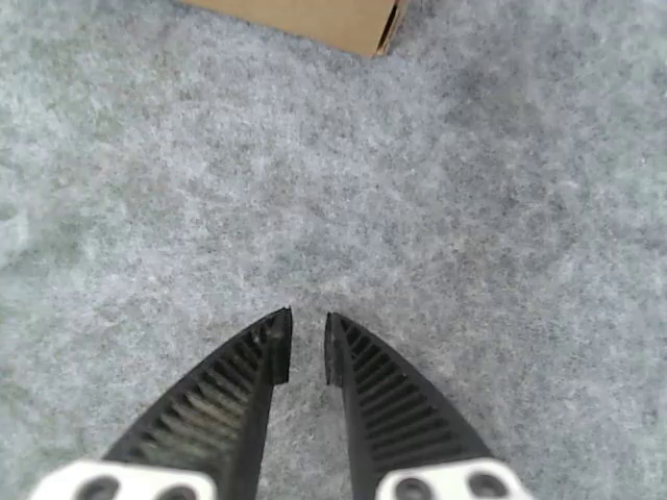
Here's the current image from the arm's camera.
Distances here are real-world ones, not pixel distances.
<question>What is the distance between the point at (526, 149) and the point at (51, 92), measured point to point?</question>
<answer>0.144 metres</answer>
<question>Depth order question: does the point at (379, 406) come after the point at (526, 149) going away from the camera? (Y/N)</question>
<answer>N</answer>
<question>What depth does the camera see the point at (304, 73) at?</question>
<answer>0.145 metres</answer>
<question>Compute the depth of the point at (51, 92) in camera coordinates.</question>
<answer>0.137 metres</answer>
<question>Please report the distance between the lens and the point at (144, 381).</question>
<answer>0.133 metres</answer>
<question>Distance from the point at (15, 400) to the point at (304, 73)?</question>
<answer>0.125 metres</answer>
